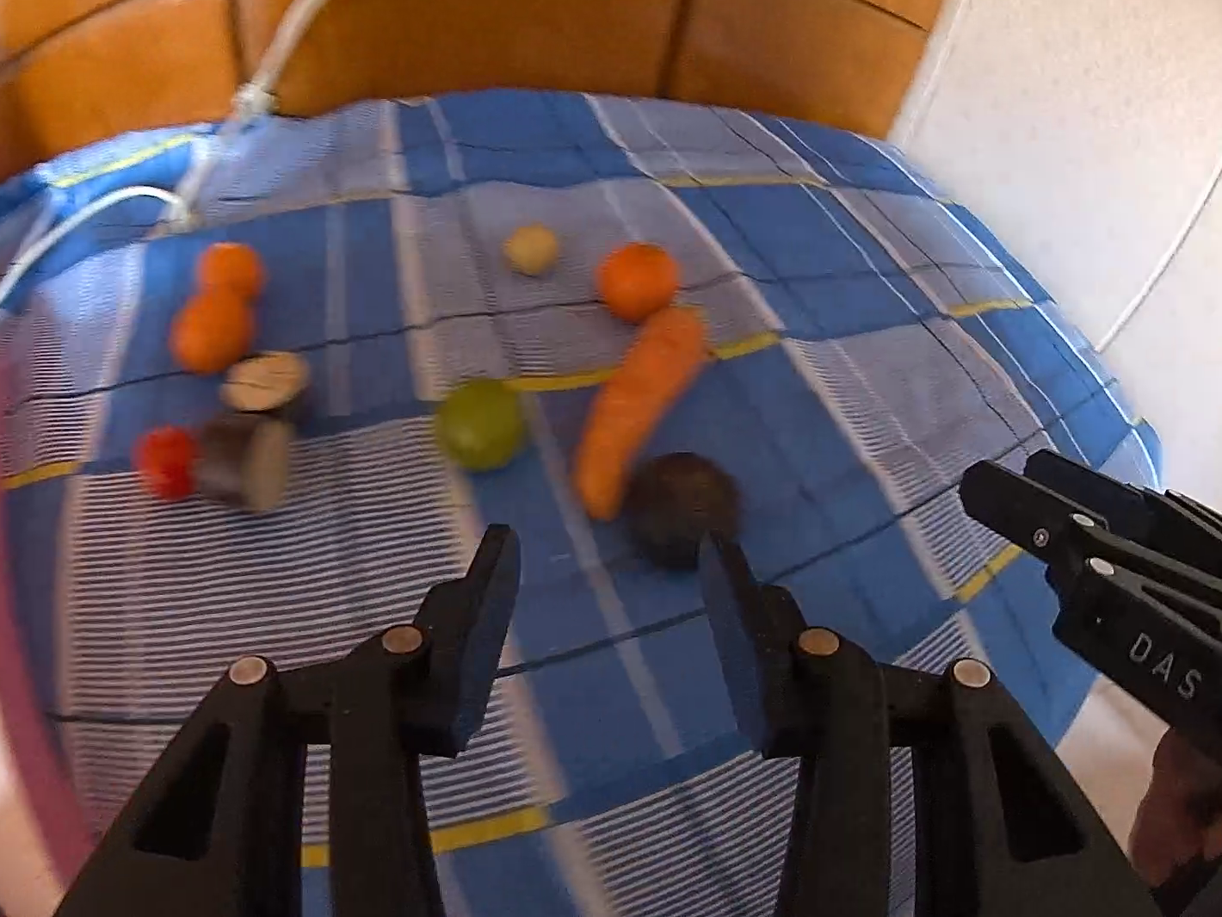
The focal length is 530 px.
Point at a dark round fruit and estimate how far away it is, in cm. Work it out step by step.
Position in the image: (681, 504)
Edges: (631, 542), (726, 472)
Size in pixels = √((726 - 631)² + (542 - 472)²) = 118 px
Actual size ≈ 4.1 cm
Distance from the camera = focal length · actual size / size in pixels = 530 · 4.1 / 118 = 18.4 cm
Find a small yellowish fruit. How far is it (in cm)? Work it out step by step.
Position in the image: (530, 248)
Edges: (510, 263), (555, 234)
Size in pixels = √((555 - 510)² + (263 - 234)²) = 54 px
Actual size ≈ 2.7 cm
Distance from the camera = focal length · actual size / size in pixels = 530 · 2.7 / 54 = 26.5 cm
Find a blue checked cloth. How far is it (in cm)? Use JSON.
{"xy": [828, 402], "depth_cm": 24.0}
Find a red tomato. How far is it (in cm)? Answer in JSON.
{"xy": [166, 460], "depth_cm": 14.4}
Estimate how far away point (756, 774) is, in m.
0.132
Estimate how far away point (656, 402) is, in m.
0.204
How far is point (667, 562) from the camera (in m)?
0.172
